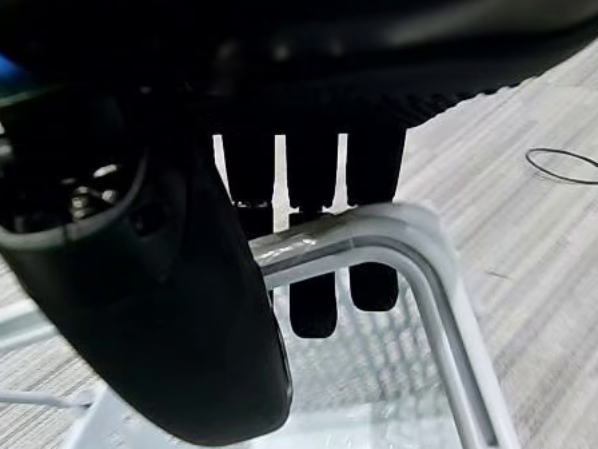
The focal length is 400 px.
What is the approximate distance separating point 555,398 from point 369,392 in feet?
1.416

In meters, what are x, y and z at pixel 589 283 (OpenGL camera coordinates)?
(0.549, -0.115, -0.780)

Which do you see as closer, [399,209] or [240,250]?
[240,250]

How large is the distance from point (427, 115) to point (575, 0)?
0.028 meters

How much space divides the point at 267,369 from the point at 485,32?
2.55 inches

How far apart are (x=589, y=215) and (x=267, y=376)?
1044 millimetres

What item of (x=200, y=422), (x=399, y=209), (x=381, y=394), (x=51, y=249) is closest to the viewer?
(x=51, y=249)

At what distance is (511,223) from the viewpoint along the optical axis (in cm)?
93.0

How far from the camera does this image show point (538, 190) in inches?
38.94

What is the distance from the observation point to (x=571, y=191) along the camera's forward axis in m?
0.966

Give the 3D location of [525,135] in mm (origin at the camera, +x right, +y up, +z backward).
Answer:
(614, 238, -1145)

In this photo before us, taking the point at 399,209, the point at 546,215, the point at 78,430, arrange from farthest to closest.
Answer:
the point at 546,215 → the point at 78,430 → the point at 399,209

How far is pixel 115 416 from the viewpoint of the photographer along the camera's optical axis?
0.868 feet

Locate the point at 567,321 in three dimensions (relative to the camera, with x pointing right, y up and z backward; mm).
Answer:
(479, -174, -727)

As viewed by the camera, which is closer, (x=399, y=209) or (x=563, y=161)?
(x=399, y=209)

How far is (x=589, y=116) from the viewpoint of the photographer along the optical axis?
115.3cm

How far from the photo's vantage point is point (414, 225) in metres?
0.095

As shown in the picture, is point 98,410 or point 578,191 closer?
point 98,410

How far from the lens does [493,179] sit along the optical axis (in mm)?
1047

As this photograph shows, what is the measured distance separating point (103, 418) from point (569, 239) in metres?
0.931

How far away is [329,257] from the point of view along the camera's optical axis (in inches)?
3.71

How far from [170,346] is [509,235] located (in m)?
0.972

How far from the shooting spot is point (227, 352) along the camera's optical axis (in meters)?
0.067
